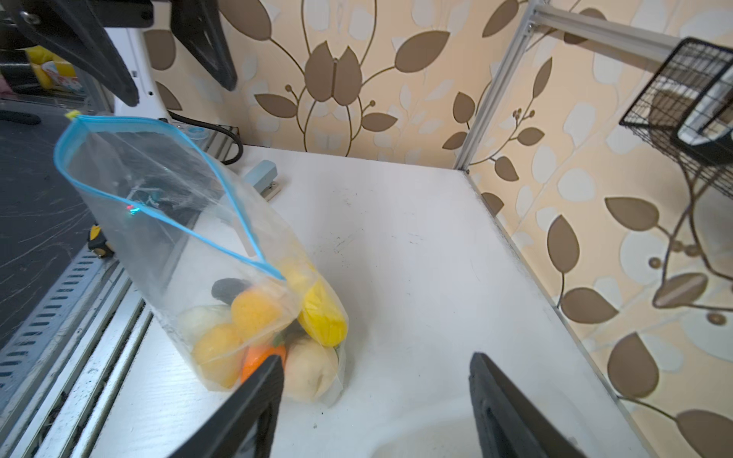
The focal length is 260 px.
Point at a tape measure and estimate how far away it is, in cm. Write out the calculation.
Location: (97, 244)
Edges: (90, 230), (104, 257)
Size in the image = √((104 − 90)² + (257 − 230)²) = 30 px
True size ≈ 4.4 cm
Distance from the camera = focal length × true size ÷ size in the image = 260 × 4.4 ÷ 30 = 38.1 cm
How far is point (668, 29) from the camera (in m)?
0.410
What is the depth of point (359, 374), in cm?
36.4
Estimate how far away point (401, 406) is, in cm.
34.7
